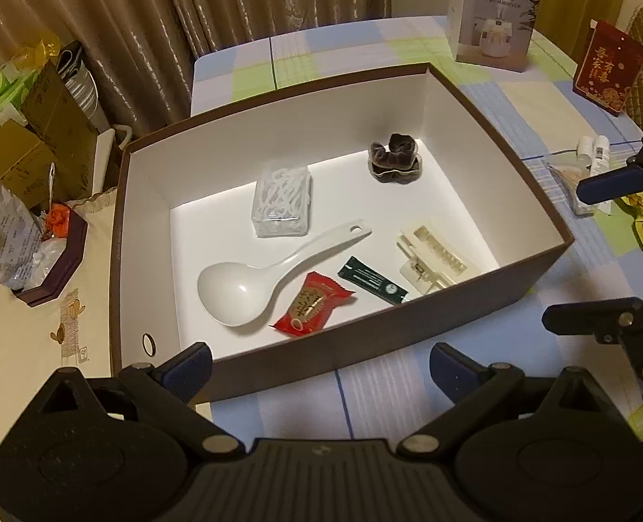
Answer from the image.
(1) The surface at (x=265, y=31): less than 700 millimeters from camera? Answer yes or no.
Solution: No
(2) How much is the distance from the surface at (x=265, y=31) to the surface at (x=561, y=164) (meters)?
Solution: 1.344 meters
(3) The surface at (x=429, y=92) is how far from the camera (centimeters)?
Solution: 34.1 centimeters
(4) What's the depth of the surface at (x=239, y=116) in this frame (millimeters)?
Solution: 319 millimeters
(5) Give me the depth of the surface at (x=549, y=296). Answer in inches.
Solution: 11.8 inches
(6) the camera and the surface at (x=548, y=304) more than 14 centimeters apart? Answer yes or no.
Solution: Yes
